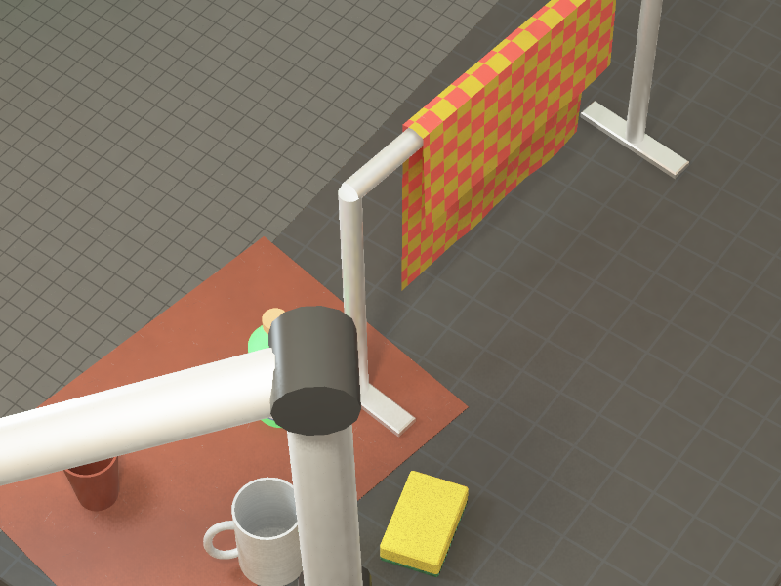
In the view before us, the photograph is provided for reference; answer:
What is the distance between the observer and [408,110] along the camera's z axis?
109.90 inches

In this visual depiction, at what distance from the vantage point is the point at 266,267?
263.7 cm

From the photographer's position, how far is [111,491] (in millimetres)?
2406

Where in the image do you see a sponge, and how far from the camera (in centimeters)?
(424,523), 238.0 centimeters

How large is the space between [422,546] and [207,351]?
15.53 inches

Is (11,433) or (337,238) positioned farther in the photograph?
(337,238)

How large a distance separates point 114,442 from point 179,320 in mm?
785

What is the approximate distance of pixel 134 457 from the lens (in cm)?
247.2

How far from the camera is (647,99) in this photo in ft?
8.758

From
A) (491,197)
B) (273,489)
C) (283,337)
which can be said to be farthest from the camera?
(491,197)

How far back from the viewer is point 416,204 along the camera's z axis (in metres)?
2.391

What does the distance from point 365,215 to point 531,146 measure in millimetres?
257

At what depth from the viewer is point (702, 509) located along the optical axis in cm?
242.3

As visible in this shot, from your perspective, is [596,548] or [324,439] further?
[596,548]

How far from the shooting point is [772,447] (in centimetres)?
247.2

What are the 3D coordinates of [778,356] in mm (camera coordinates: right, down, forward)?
(477, 79, 2549)

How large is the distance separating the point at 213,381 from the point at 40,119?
7.349ft

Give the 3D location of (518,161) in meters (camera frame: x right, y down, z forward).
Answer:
(0.158, -0.162, 2.553)
